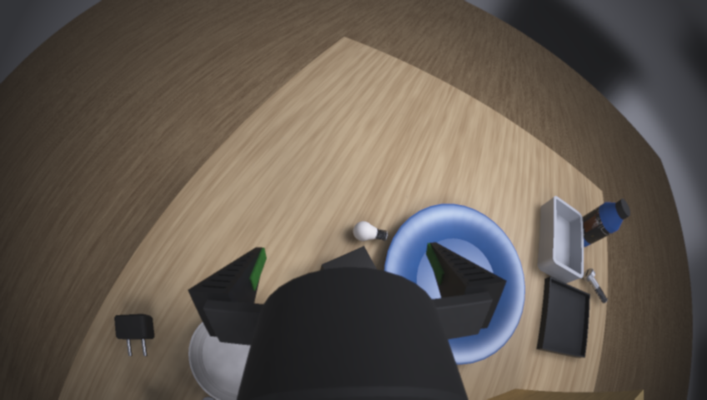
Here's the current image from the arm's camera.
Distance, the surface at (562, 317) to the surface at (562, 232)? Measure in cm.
13
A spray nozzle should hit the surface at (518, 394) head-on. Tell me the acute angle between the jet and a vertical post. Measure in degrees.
90
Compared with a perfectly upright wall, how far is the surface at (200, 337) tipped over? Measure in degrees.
9
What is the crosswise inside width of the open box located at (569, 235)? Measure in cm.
6
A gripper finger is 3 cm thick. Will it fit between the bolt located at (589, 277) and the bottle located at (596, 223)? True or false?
True
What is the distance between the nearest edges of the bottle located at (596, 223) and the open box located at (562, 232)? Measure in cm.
1
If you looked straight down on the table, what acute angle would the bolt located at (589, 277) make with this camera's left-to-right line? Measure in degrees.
50
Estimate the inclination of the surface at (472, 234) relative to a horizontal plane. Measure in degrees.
23
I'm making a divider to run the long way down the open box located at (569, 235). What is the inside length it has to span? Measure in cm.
10
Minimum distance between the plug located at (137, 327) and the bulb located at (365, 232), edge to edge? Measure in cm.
23
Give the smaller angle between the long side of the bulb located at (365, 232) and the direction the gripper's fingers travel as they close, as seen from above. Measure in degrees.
10
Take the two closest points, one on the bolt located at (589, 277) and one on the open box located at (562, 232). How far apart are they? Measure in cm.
3
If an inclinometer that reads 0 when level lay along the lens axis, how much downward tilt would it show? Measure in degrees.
60
